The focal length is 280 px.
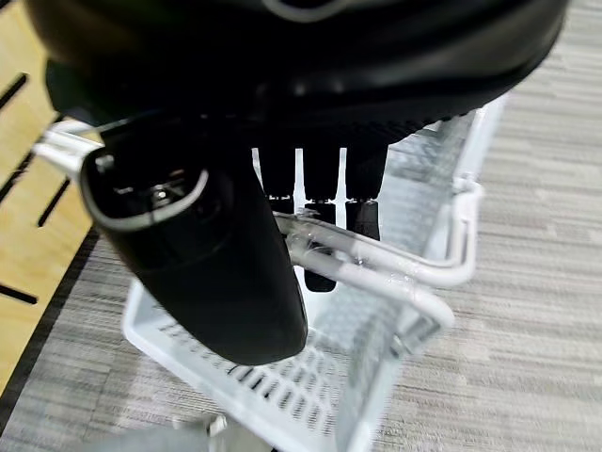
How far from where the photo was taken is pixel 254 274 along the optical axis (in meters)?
0.067

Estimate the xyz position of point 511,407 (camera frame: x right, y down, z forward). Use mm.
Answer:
(407, 329, 540)

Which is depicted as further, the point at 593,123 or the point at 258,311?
the point at 593,123

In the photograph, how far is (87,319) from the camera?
2.111 ft

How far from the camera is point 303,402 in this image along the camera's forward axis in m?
0.302

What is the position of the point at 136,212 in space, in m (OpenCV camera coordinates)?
(-0.030, -0.004, 0.053)

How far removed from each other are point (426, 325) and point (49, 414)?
744 mm

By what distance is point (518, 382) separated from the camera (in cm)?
55.9

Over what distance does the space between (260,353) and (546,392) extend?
730 mm

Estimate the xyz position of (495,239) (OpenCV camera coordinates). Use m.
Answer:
(0.491, 0.011, 0.710)

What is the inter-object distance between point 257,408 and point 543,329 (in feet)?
2.149

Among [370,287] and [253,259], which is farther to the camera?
[370,287]

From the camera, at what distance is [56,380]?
584 millimetres

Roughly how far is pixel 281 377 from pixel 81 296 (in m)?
0.604

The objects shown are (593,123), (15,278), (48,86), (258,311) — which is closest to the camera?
(48,86)

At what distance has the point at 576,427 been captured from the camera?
517 millimetres

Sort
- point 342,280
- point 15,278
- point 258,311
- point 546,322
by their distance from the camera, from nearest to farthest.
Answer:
point 258,311
point 342,280
point 15,278
point 546,322

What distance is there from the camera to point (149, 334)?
0.884 feet

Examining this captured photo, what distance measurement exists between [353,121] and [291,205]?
0.250 feet

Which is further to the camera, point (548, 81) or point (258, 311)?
point (548, 81)

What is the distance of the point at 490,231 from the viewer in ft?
2.371

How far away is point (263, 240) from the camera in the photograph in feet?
0.218

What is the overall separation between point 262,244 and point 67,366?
2.504 feet
